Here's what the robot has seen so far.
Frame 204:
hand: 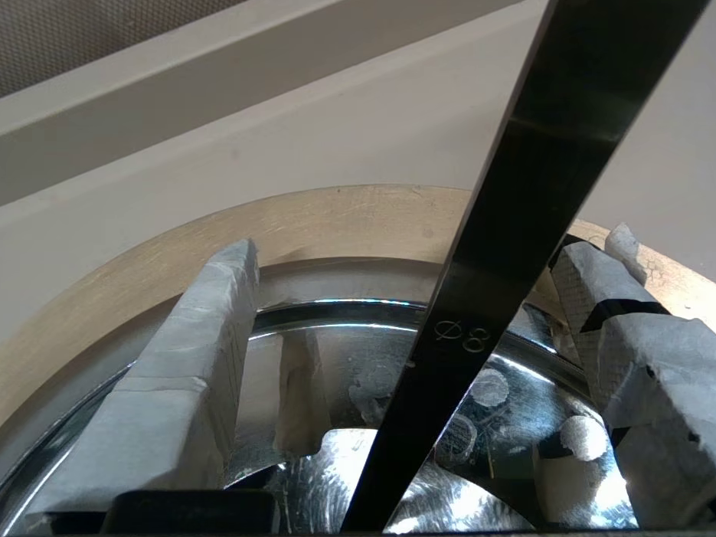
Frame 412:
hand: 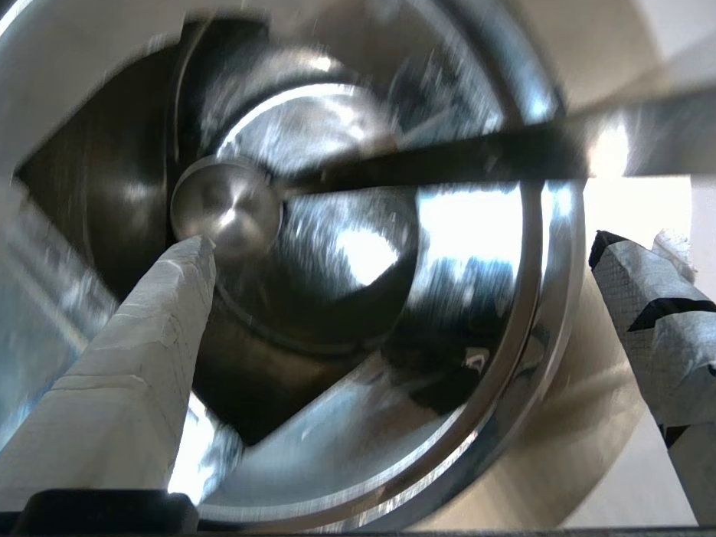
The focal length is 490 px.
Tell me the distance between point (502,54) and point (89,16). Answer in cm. About 13.9 centimetres.
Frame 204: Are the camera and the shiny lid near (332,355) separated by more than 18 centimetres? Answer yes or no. No.
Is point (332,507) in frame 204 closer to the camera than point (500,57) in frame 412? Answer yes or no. Yes.
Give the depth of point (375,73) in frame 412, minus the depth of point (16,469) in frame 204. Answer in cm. 4.0 centimetres.
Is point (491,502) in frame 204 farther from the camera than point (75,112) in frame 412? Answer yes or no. No.
